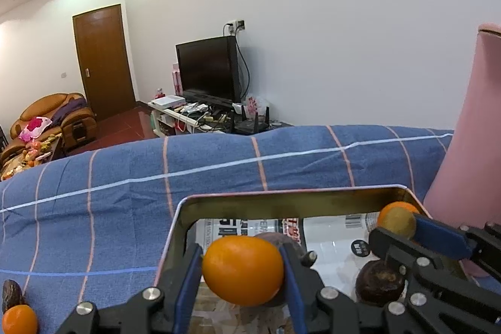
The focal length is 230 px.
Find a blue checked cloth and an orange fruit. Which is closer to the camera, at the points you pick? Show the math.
Blue checked cloth: pixel (80, 227), depth ≈ 19.9 cm
Orange fruit: pixel (243, 270), depth ≈ 9.4 cm
Comparison: 9.4 < 19.9
Closer: orange fruit
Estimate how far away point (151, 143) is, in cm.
23.1
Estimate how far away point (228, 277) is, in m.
0.09
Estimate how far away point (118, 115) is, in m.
3.62
